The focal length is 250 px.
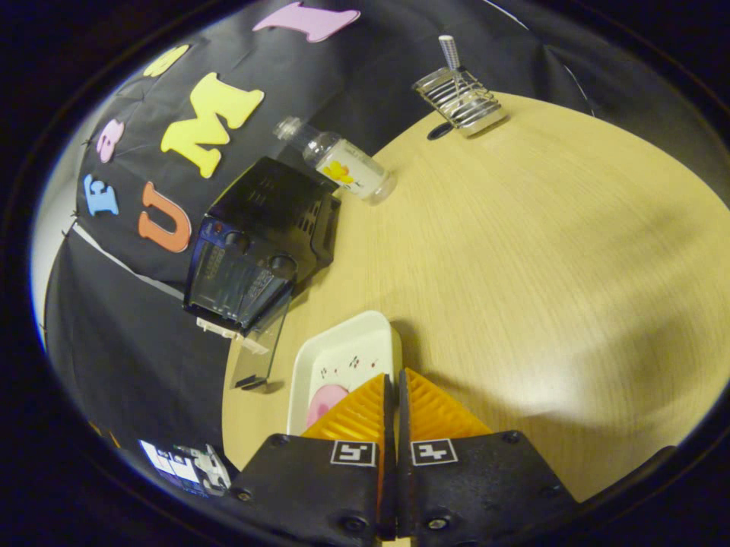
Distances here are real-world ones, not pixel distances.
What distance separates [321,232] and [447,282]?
25.8cm

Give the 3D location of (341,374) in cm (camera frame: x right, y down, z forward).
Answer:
(-2.2, 10.0, 19.9)

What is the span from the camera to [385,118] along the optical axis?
1.633 feet

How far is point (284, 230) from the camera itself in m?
0.330

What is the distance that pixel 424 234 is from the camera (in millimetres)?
233

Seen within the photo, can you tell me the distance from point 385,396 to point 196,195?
0.902 metres

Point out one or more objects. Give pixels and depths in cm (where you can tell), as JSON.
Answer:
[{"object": "bottle", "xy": [344, 161], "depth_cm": 28.7}, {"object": "white tray", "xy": [328, 357], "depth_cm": 22.8}, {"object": "wire rack", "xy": [461, 102]}, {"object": "food", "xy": [325, 399], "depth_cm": 18.9}]

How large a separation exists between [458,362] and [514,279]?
0.072 metres

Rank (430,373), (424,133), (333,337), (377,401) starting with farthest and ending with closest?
(424,133), (333,337), (430,373), (377,401)

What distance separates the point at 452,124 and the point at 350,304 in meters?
0.287

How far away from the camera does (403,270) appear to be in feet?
0.759

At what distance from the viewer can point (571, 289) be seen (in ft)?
0.336

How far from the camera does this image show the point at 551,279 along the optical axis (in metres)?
0.116

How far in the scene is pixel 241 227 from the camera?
0.936 feet

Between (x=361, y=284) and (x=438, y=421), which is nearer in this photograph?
(x=438, y=421)

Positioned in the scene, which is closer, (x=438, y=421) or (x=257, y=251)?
(x=438, y=421)

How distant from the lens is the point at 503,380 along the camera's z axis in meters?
0.110

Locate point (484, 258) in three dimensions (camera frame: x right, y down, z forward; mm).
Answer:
(87, -13, 165)
